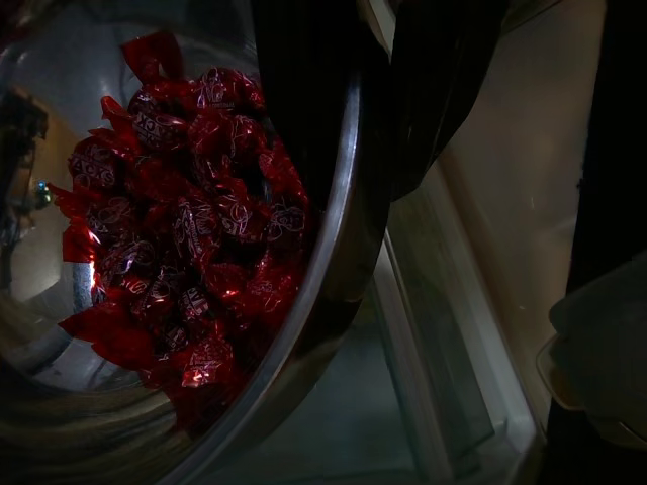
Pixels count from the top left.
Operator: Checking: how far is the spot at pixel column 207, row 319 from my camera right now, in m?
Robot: ~0.133 metres
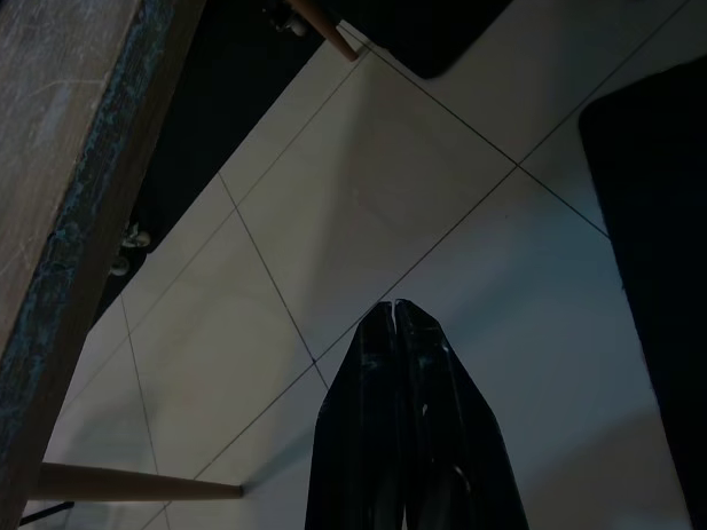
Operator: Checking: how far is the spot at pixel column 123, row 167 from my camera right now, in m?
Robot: ~0.185 metres
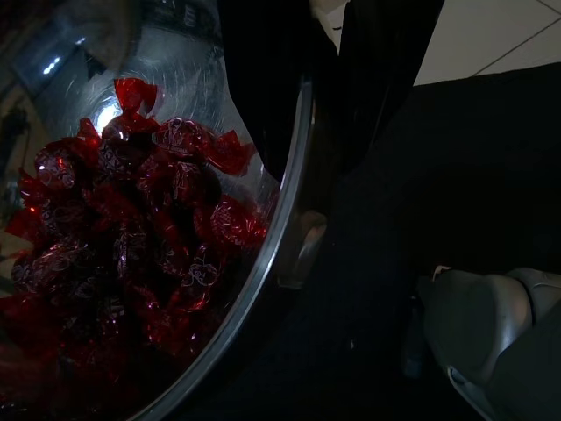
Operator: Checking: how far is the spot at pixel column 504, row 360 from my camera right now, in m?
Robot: ~0.256 metres
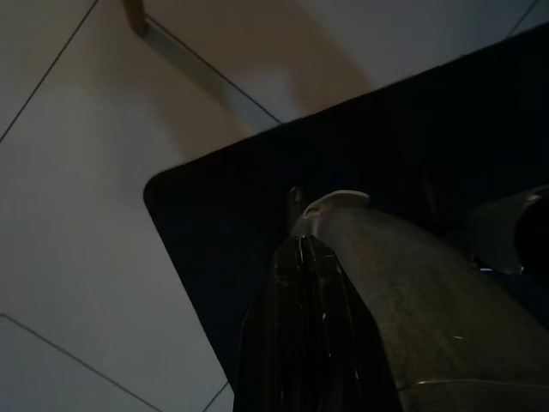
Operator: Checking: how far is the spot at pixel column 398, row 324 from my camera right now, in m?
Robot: ~0.101 metres
